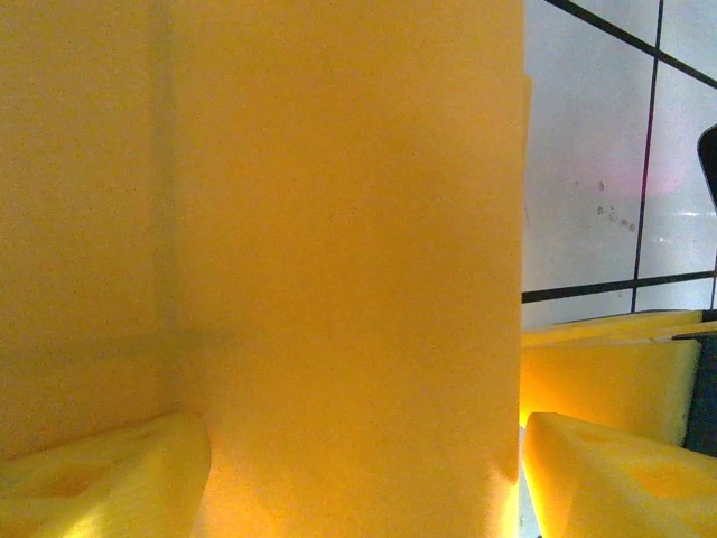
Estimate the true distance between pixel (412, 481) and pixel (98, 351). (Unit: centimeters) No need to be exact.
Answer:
About 9 cm.
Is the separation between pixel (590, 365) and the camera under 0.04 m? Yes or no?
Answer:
No.
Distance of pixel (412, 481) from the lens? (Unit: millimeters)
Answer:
About 126 mm.
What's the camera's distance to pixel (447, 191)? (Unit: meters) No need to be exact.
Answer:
About 0.13 m.
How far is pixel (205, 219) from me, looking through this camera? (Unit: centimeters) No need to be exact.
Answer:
About 9 cm.
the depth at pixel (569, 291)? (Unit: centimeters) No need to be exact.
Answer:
About 17 cm.
